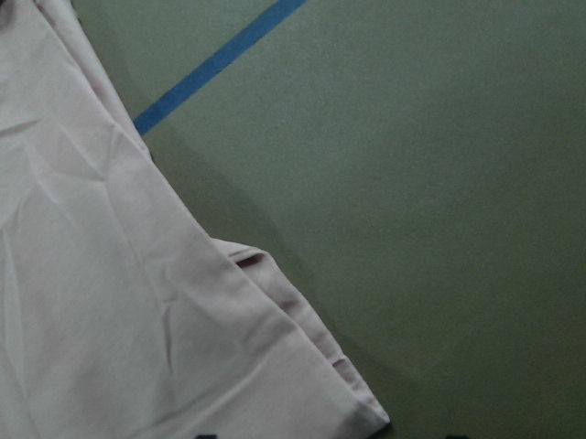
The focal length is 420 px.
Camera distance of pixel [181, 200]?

Looks like 19.0cm.

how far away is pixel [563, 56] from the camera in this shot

Its depth is about 16.7cm.

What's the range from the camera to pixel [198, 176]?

Maybe 19.0cm.

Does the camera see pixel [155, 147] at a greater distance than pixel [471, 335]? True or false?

true

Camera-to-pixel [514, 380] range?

It's roughly 15.0cm from the lens.

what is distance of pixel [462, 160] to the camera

The depth is 16.8cm.

